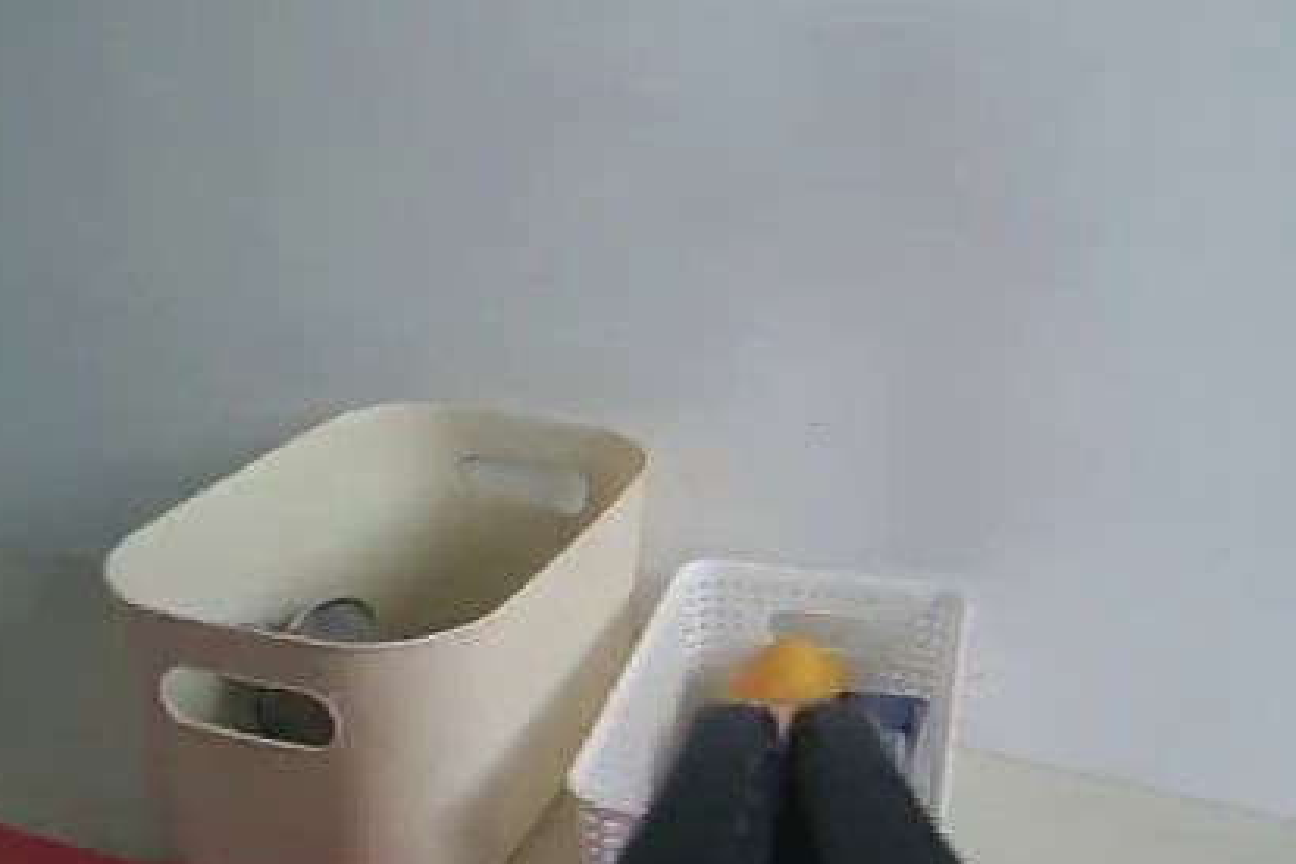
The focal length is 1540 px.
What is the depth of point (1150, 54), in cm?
64.9
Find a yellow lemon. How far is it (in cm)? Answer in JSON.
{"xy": [790, 674], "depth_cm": 74.6}
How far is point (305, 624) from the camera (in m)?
0.745
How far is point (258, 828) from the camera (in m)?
0.638
